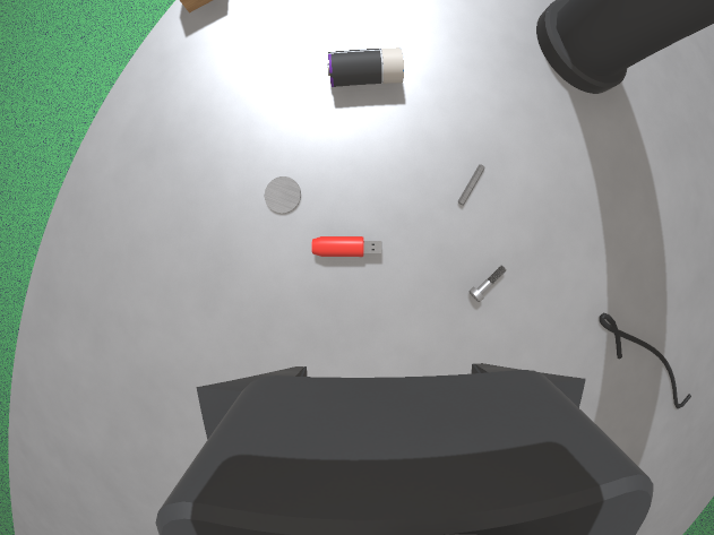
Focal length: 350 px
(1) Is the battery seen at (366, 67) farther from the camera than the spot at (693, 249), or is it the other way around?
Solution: Comparing the battery seen at (366, 67) with the spot at (693, 249), the object at greater depth is the spot at (693, 249).
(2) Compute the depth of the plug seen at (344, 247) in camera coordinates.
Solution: Seen from the camera, the plug seen at (344, 247) lies at a depth of 22.8 cm.
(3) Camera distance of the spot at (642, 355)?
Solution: The distance from the camera to the spot at (642, 355) is 25.2 cm.
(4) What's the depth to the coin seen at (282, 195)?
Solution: The coin seen at (282, 195) appears at a camera distance of 23.6 cm.
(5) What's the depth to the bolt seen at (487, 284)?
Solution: The bolt seen at (487, 284) sits 23.6 cm from the camera.
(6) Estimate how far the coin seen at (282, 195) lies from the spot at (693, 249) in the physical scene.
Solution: The spot at (693, 249) and the coin seen at (282, 195) are 39.7 cm apart.
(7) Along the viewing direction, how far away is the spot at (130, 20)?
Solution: Looking through the camera, the spot at (130, 20) is about 98.2 cm away.
